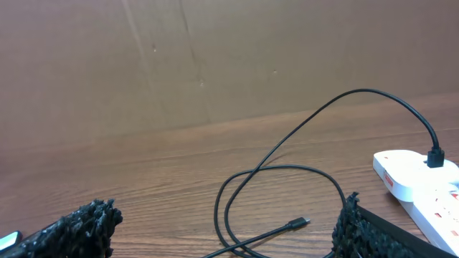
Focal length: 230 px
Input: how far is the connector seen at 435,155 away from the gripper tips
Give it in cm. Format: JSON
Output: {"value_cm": 28.3}
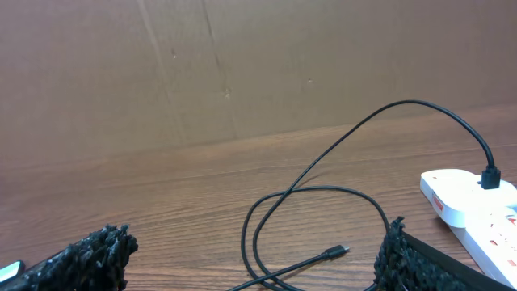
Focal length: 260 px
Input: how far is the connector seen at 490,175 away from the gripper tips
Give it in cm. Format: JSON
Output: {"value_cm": 28.3}
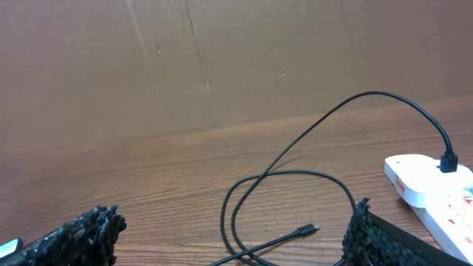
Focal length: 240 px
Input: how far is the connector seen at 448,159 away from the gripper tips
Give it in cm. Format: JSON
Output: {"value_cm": 28.3}
